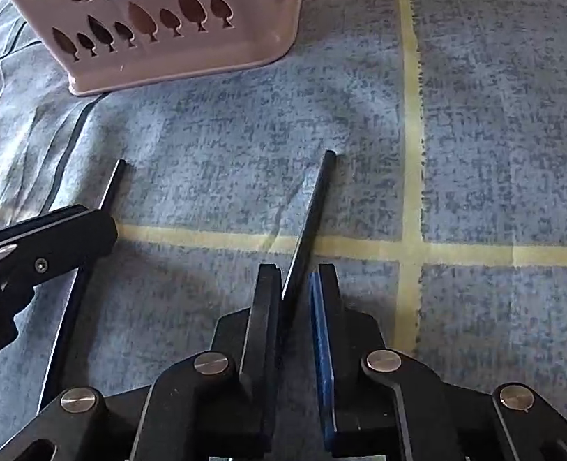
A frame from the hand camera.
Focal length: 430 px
Q1. How far is the checked cloth near (538, 120) to pixel (382, 24)?
[A] 1.9 in
[B] 3.6 in
A1. [B] 3.6 in

Q2. how far away is pixel (418, 182) from the camera in this shot
[A] 3.7 in
[B] 5.6 in
A2. [B] 5.6 in

Q3. I need the actual distance from the pink divided chopstick basket near (170, 29) to pixel (390, 105), not the on-screen one.
[A] 4.5 in
[B] 2.1 in
[C] 9.6 in
A3. [A] 4.5 in

Q4. Please verify whether the lens is less than 10 in from the checked cloth near (538, 120).
[A] Yes
[B] No
A4. [A] Yes

Q5. quick q: the pink divided chopstick basket near (170, 29) farther from cam than pixel (146, 396)?
[A] Yes
[B] No
A5. [A] Yes

Q6. Is it pixel (382, 24) or pixel (390, 105) that's closer to the camera?
[A] pixel (382, 24)
[B] pixel (390, 105)
A6. [B] pixel (390, 105)

